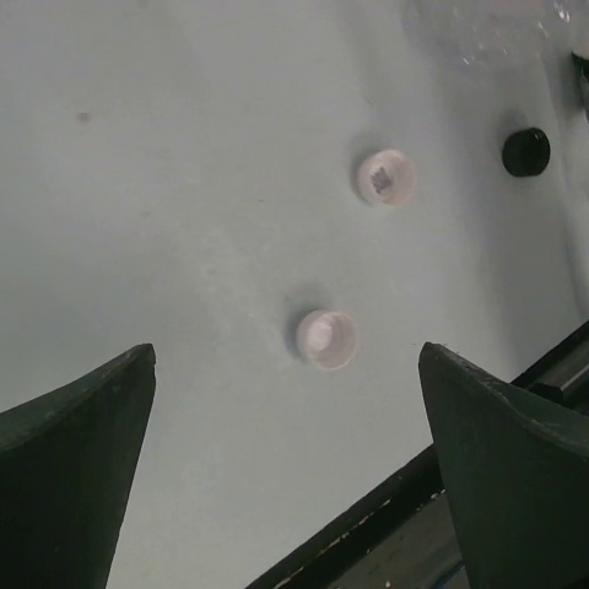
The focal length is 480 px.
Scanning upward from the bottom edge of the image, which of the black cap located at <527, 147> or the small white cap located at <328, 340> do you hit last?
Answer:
the black cap
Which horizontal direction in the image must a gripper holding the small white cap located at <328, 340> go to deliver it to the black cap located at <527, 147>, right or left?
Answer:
right
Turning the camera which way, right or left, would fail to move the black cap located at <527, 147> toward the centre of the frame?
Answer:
left
